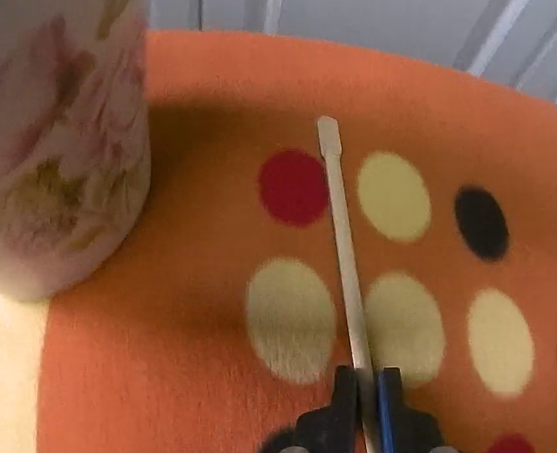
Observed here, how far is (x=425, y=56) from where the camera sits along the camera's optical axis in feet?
1.58

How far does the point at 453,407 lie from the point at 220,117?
0.487ft

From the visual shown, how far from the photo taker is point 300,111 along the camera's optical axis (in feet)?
0.57

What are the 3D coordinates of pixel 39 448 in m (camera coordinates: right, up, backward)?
(-0.086, -0.068, -0.103)

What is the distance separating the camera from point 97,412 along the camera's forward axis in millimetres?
111

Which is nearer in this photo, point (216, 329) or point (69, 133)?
point (69, 133)

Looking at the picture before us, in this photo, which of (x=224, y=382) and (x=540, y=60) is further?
(x=540, y=60)

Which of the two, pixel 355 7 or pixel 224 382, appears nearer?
pixel 224 382

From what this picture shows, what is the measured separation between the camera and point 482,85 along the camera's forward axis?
0.20 metres

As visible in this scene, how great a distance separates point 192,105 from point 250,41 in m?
0.06

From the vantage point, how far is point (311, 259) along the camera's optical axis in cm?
14.1

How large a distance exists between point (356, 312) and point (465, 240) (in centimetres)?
5.8

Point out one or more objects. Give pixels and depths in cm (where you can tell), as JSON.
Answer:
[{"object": "round floral holder", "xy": [13, 147]}, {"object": "fuzzy orange spotted blanket", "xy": [162, 420], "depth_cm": 11.1}]

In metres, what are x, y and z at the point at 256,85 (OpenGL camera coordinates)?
(-0.012, 0.067, -0.182)

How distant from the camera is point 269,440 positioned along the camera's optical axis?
0.362 feet

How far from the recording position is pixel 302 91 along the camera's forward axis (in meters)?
0.18

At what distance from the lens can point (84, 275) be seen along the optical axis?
0.13 m

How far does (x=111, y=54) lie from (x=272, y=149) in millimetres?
91
